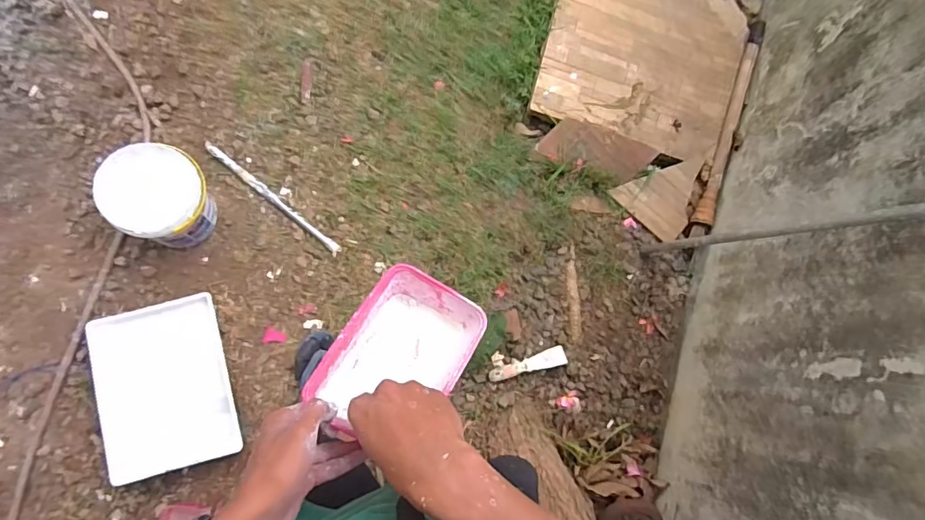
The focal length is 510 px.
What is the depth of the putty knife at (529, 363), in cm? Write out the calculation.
Edges: (488, 374), (566, 355)
Actual size parallel to the image plane: about 20.9 cm
Size in pixels = sqrt((566 - 488)^2 + (374 - 355)^2) = 80 px
Distance from the camera = focal length * actual size / size in pixels = 510 * 20.9 / 80 = 133.2 cm
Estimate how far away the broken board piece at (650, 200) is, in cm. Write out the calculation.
Edges: (608, 191), (693, 191)
Actual size parallel to the image plane: about 24.0 cm
Size in pixels = 693 - 608 = 85 px
Distance from the camera = focal length * actual size / size in pixels = 510 * 24.0 / 85 = 144.0 cm
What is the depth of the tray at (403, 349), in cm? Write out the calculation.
Edges: (451, 288), (338, 438)
Actual size parallel to the image plane: about 19.0 cm
Size in pixels = sqrt((451 - 338)^2 + (438 - 288)^2) = 188 px
Distance from the camera = focal length * actual size / size in pixels = 510 * 19.0 / 188 = 51.5 cm
